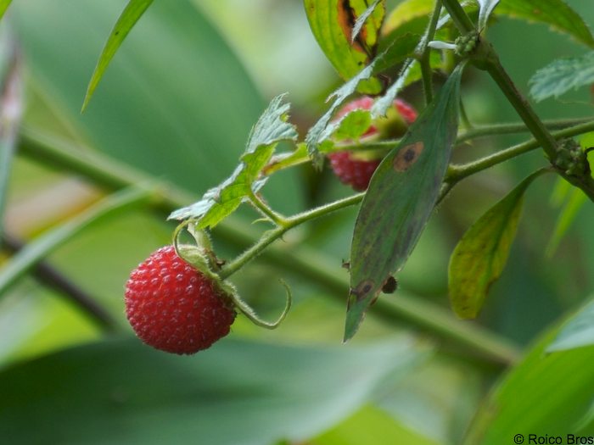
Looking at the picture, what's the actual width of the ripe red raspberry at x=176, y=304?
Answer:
Around 0.015 metres
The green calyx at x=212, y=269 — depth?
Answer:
Around 0.191 metres
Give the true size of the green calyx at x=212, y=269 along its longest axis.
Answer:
Around 0.019 metres
